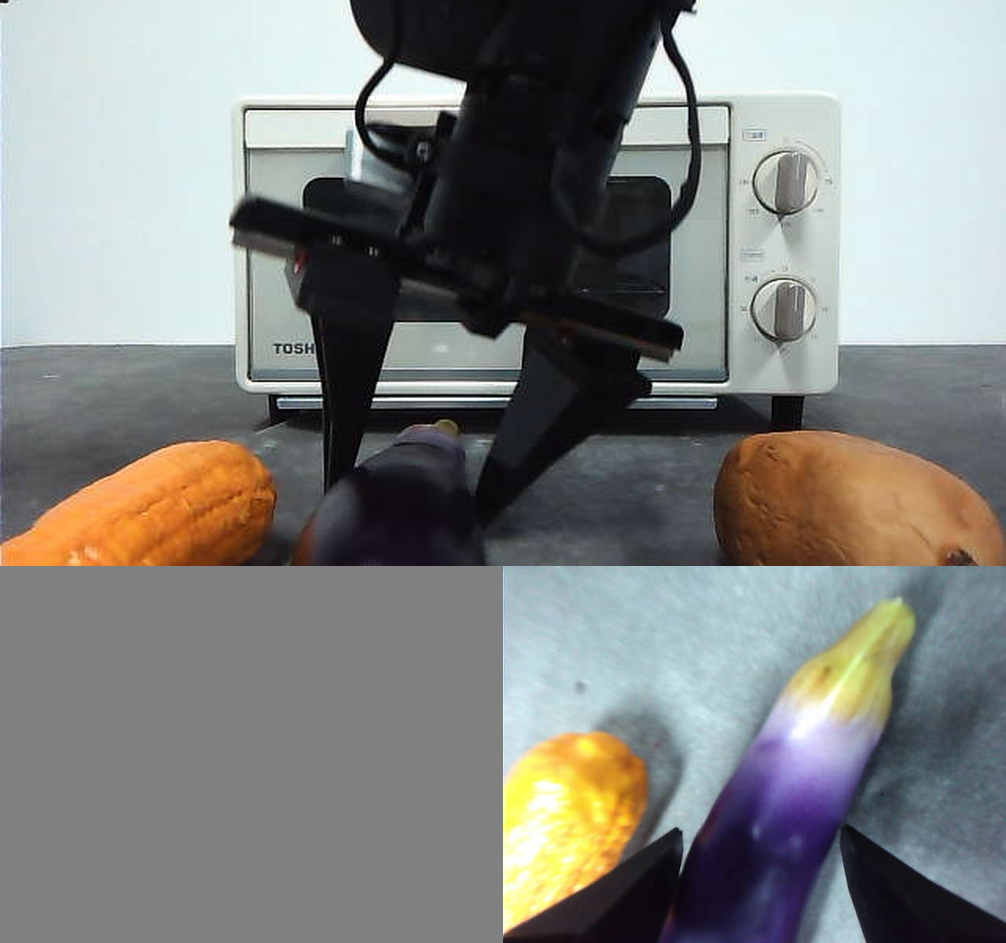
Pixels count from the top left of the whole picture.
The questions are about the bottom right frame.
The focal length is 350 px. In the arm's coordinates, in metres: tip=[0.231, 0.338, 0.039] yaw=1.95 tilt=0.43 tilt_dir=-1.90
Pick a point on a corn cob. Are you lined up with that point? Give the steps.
Corn cob: at (566, 826)
Where the gripper would land: (763, 838)
Error right in the image ≈ -0.062 m
Error up in the image ≈ 0.004 m
Image right, in the arm's axes = (cos(yaw), sin(yaw)) = (cos(1.95), sin(1.95)) = (-0.370, 0.929)
Image up, in the arm's axes = (-sin(yaw), cos(yaw)) = (-0.929, -0.370)
Move = error right * image right + error up * image up = -0.062 * (-0.370, 0.929) + 0.004 * (-0.929, -0.370) = (0.019, -0.059) m
Target = tip + move = (0.231, 0.338) + (0.019, -0.059) = (0.250, 0.279) m
Distance to move = sqrt(0.019^2 + (-0.059)^2) = 0.062 m
Lined up (within 0.02 m)? 0.062 >= 0.02, so no
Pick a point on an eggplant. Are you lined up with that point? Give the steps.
Eggplant: at (778, 834)
Where the gripper would land: (763, 838)
Error right in the image ≈ 0.012 m
Error up in the image ≈ 0.010 m
Image right, in the arm's axes = (cos(yaw), sin(yaw)) = (cos(1.95), sin(1.95)) = (-0.370, 0.929)
Image up, in the arm's axes = (-sin(yaw), cos(yaw)) = (-0.929, -0.370)
Move = error right * image right + error up * image up = 0.012 * (-0.370, 0.929) + 0.010 * (-0.929, -0.370) = (-0.014, 0.007) m
Target = tip + move = (0.231, 0.338) + (-0.014, 0.007) = (0.217, 0.345) m
Distance to move = sqrt((-0.014)^2 + 0.007^2) = 0.016 m
Lined up (within 0.02 m)? 0.016 < 0.02, so yes
